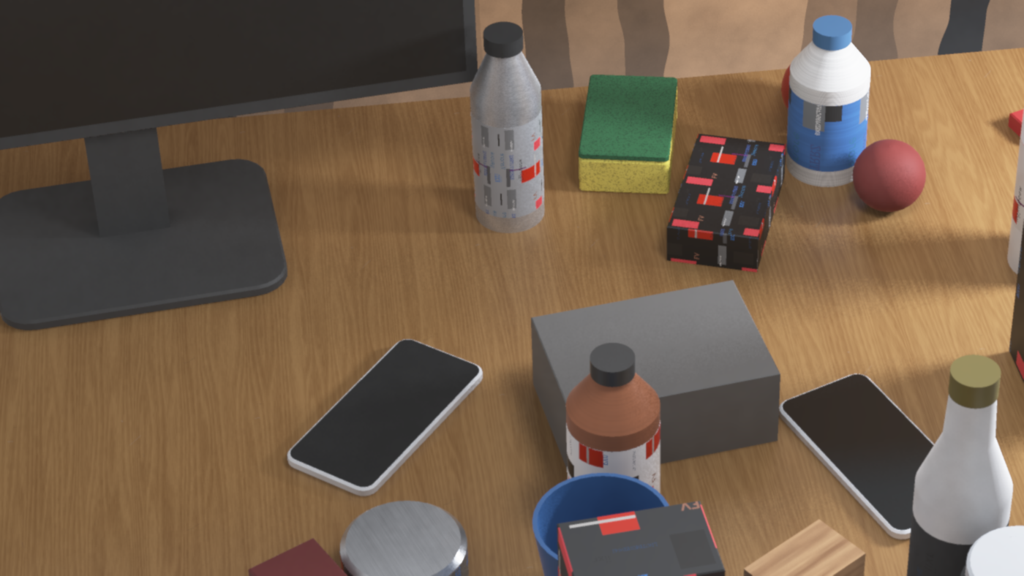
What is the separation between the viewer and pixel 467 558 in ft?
5.897

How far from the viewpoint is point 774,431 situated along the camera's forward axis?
1899 millimetres

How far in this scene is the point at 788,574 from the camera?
5.632 feet

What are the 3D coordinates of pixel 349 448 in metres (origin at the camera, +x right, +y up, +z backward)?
(-0.115, -0.114, -1.903)

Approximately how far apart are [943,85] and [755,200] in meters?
0.262

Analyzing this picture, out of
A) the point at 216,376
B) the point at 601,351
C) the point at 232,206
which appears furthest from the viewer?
the point at 232,206

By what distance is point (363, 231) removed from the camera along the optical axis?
6.919 ft

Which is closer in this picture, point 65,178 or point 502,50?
point 502,50

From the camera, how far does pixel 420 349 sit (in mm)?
1984

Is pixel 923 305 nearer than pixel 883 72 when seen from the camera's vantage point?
Yes

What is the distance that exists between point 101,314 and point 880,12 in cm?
72.5

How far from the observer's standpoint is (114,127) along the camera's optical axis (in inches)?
79.69

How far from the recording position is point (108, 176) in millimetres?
2062

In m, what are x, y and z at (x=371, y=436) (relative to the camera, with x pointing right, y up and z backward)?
(-0.100, -0.106, -1.911)

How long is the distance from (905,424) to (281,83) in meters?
0.532

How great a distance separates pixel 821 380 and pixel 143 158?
0.543 m

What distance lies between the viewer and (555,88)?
2.309 m
